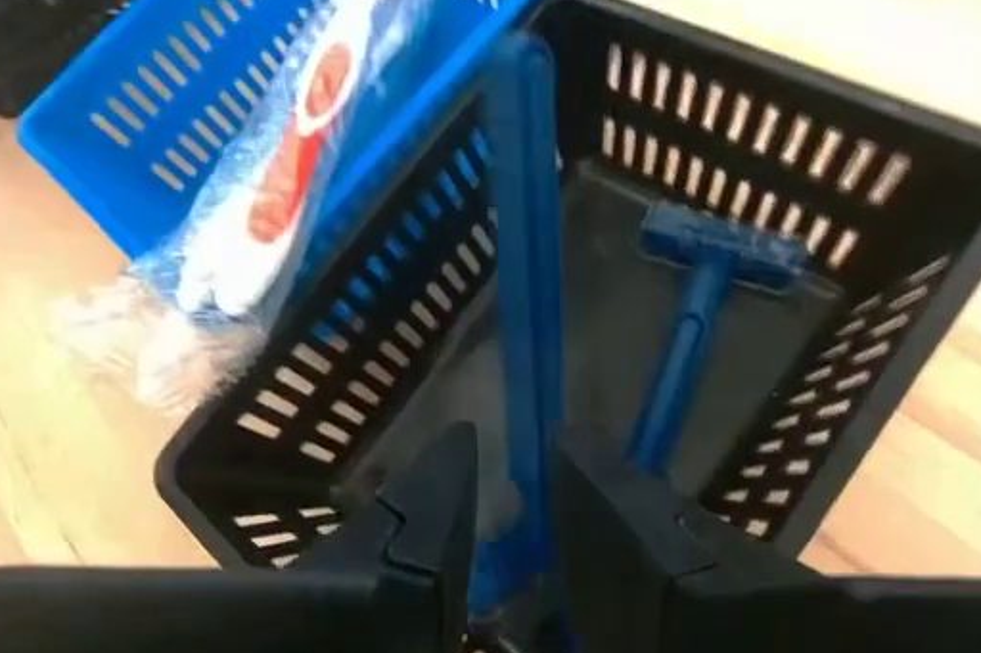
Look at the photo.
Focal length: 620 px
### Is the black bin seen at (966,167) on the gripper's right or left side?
Confirmed: right.

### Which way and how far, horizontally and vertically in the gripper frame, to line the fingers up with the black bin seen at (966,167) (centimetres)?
Shift 8.6 cm to the right and 4.5 cm up.

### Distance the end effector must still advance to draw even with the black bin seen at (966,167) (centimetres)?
Around 2.6 cm to go.

